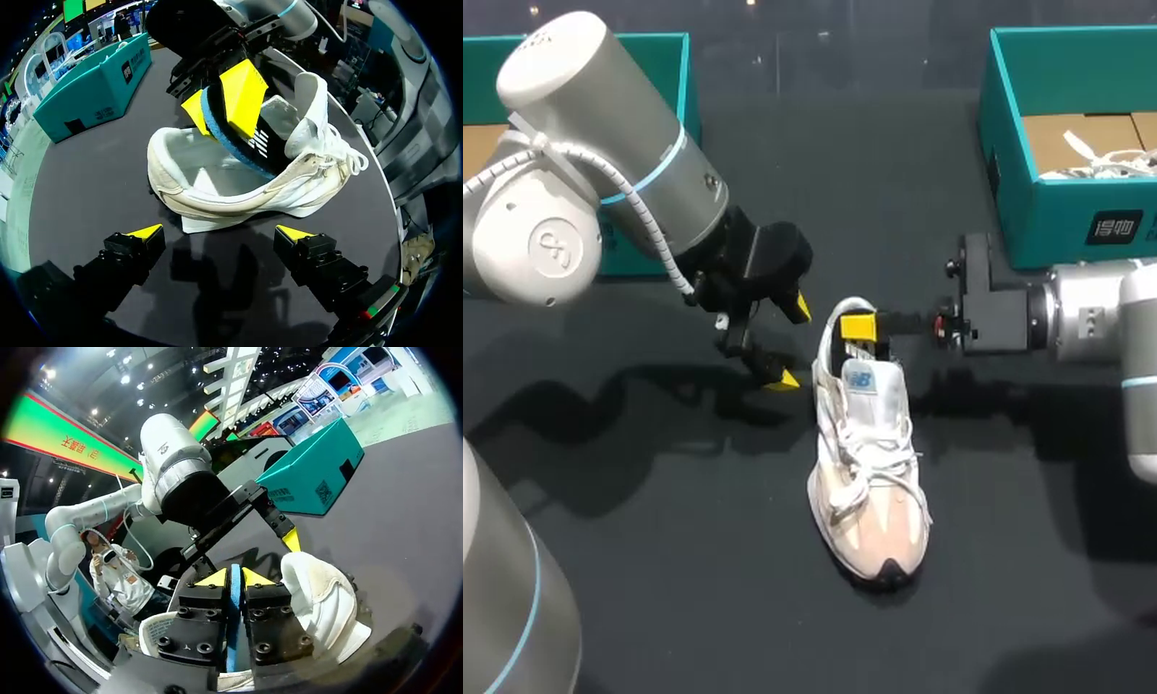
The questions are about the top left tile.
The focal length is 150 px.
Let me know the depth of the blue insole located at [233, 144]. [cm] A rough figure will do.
8 cm
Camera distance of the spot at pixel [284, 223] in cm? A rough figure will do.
19 cm
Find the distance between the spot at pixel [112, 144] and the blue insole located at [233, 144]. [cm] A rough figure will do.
28 cm
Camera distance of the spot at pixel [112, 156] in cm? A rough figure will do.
22 cm
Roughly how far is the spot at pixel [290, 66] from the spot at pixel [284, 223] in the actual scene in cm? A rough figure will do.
62 cm
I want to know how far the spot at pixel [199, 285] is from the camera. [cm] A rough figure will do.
14 cm
